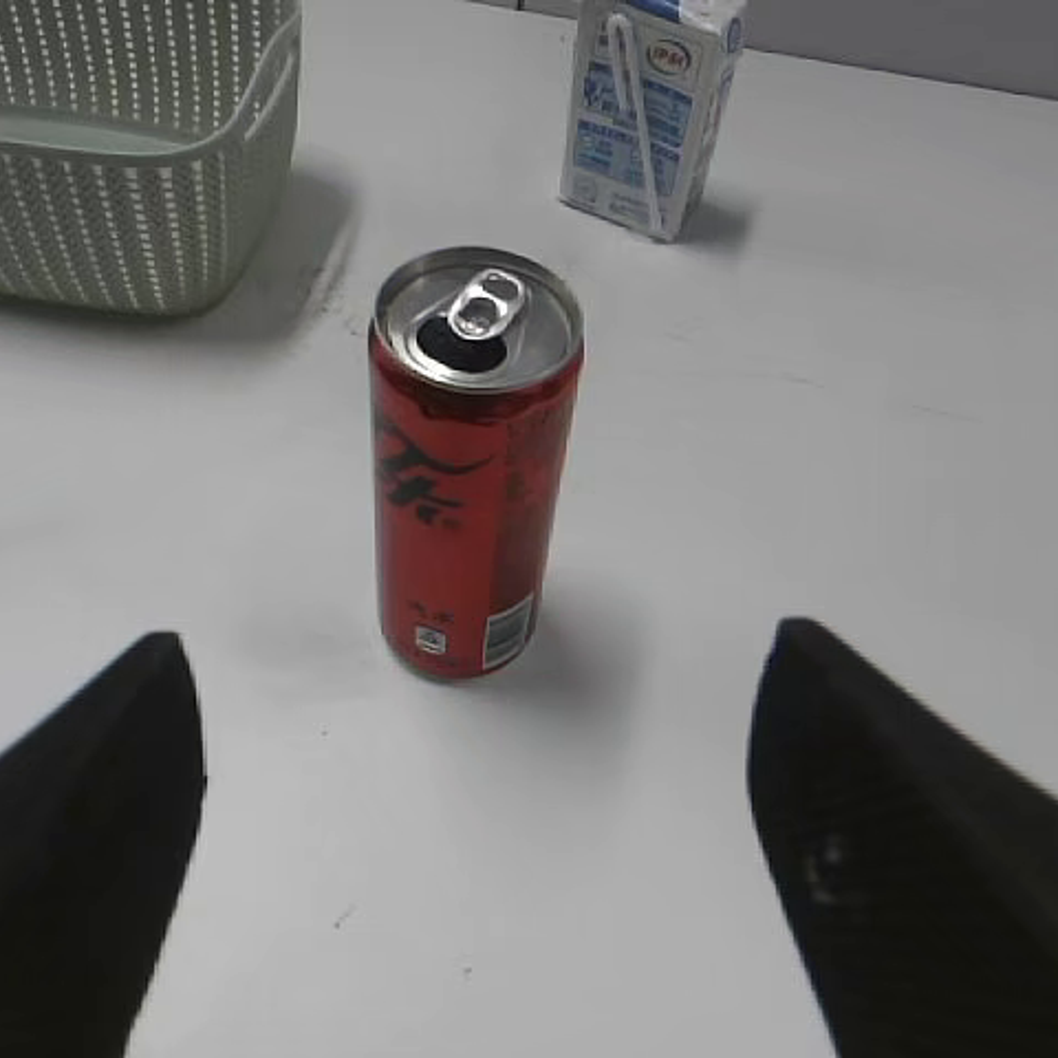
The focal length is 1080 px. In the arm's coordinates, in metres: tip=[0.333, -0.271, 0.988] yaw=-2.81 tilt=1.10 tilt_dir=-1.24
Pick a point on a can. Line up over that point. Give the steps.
Can: pixel (477, 329)
Where the gripper would land: below the image
Error right in the image ≈ 0.002 m
Error up in the image ≈ 0.138 m
Image right, in the arm's axes = (cos(yaw), sin(yaw)) = (cos(-2.81), sin(-2.81)) = (-0.946, -0.326)
Image up, in the arm's axes = (-sin(yaw), cos(yaw)) = (0.326, -0.946)
Move = error right · image right + error up · image up = 0.002 · (-0.946, -0.326) + 0.138 · (0.326, -0.946) = (0.043, -0.131) m
Goal = tip + move = (0.333, -0.271) + (0.043, -0.131) = (0.376, -0.402) m
Length of the move = √(0.043² + (-0.131)²) = 0.138 m
Lined up already (within 0.02 m)? 0.138 ≥ 0.02, so no
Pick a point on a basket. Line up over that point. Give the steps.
Basket: pixel (76, 153)
Where the gripper would land: below the image
Error right in the image ≈ -0.134 m
Error up in the image ≈ 0.272 m
Image right, in the arm's axes = (cos(yaw), sin(yaw)) = (cos(-2.81), sin(-2.81)) = (-0.946, -0.326)
Image up, in the arm's axes = (-sin(yaw), cos(yaw)) = (0.326, -0.946)
Move = error right · image right + error up · image up = -0.134 · (-0.946, -0.326) + 0.272 · (0.326, -0.946) = (0.215, -0.214) m
Goal = tip + move = (0.333, -0.271) + (0.215, -0.214) = (0.548, -0.485) m
Length of the move = √(0.215² + (-0.214)²) = 0.303 m
Lined up already (within 0.02 m)? 0.303 ≥ 0.02, so no
